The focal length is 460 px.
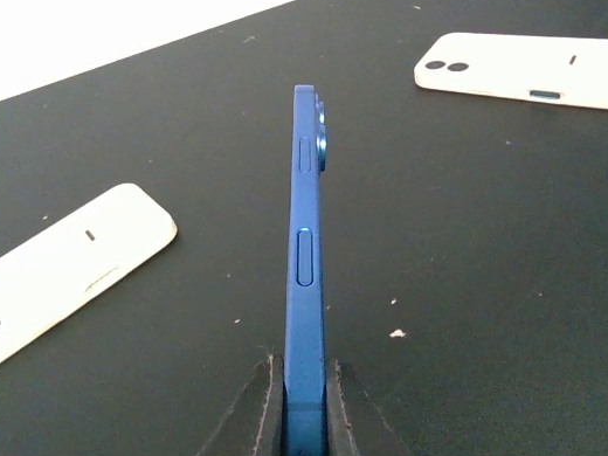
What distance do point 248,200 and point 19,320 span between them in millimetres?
147

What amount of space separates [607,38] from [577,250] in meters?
0.228

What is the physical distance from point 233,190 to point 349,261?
106 millimetres

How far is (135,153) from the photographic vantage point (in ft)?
1.219

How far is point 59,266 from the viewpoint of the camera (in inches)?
10.79

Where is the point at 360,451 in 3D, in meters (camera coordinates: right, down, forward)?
(0.008, 0.030, 0.061)

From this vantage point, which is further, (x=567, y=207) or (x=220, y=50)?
(x=220, y=50)

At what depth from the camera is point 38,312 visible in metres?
0.252

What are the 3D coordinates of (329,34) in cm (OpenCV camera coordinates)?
(2.5, -19.5, 46.1)

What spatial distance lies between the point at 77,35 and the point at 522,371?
0.543m

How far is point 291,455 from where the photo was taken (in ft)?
0.199

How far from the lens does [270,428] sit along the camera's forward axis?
6.8 cm

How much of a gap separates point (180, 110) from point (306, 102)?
0.294m

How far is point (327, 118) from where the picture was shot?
350 millimetres

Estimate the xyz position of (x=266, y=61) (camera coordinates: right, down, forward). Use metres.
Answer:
(-0.037, -0.162, 0.446)

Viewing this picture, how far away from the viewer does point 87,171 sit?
0.368 m

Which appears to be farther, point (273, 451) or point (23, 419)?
point (23, 419)

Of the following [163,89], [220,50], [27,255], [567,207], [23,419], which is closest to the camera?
[23,419]

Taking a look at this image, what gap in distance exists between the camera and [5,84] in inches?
20.21

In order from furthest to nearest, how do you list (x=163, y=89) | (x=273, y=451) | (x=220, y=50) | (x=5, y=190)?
(x=220, y=50)
(x=163, y=89)
(x=5, y=190)
(x=273, y=451)

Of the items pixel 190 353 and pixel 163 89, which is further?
pixel 163 89

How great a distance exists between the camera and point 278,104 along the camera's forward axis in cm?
38.0

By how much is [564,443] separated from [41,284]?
0.271 m
